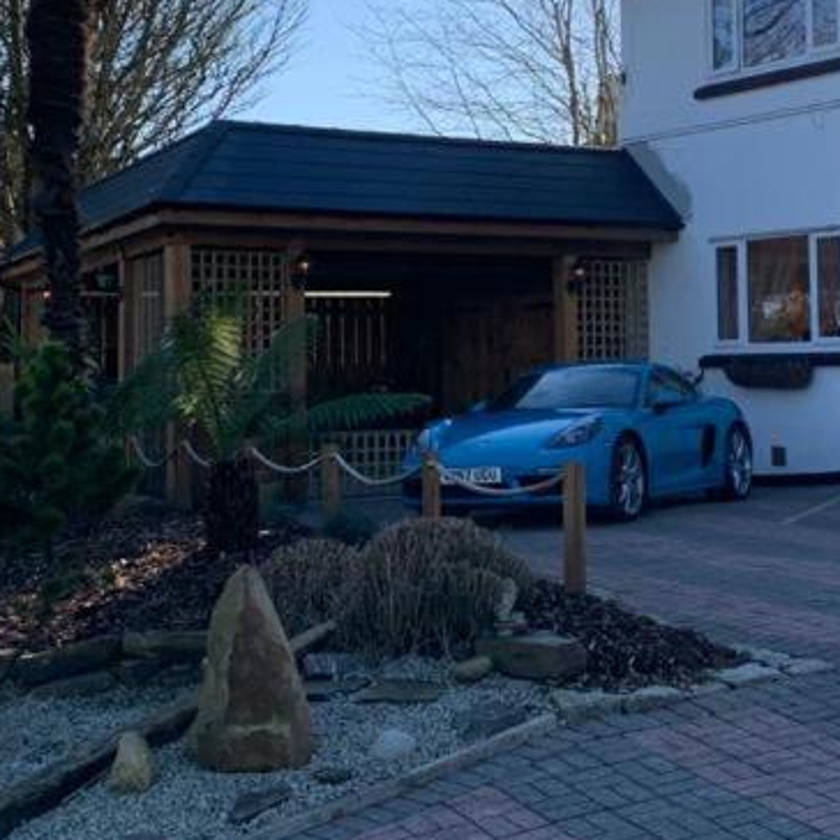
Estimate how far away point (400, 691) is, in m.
7.164
